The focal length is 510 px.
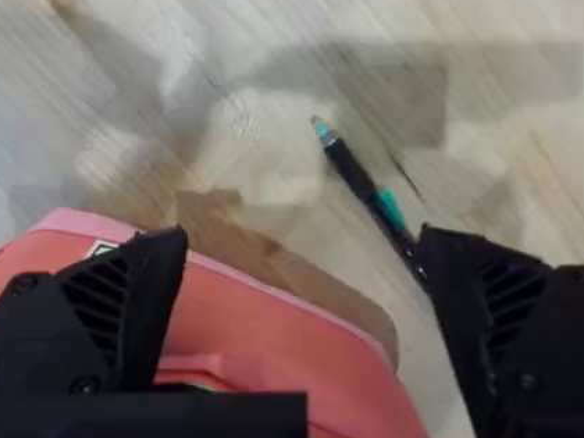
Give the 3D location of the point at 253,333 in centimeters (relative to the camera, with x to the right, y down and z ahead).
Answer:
(-1.8, 5.4, 24.1)

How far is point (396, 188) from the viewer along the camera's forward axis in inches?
10.92

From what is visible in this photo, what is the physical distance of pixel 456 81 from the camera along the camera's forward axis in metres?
0.262

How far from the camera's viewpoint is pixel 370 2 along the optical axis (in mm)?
255

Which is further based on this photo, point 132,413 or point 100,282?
point 100,282

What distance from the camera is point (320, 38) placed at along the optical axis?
0.854ft

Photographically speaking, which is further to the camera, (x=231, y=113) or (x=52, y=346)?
(x=231, y=113)

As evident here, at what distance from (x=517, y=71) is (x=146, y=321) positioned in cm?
21.7

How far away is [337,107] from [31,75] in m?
0.165

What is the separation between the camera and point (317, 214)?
28.4 centimetres

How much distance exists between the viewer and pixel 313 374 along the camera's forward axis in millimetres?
236

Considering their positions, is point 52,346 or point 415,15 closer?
point 52,346

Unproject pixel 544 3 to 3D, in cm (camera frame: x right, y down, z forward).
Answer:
(12.6, -10.8, 25.0)

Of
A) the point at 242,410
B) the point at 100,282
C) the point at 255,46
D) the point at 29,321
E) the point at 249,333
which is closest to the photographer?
the point at 242,410

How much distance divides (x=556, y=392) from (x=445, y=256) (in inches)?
2.48

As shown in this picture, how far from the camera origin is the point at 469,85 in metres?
0.262

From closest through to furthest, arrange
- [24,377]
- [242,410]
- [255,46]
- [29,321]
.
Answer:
[242,410]
[24,377]
[29,321]
[255,46]

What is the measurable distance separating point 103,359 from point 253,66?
0.176m

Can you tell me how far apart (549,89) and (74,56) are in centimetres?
25.0

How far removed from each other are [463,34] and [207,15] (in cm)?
13.2

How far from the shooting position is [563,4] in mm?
250

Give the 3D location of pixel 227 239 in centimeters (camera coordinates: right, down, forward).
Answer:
(-3.7, 1.2, 29.1)

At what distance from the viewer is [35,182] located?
0.946ft
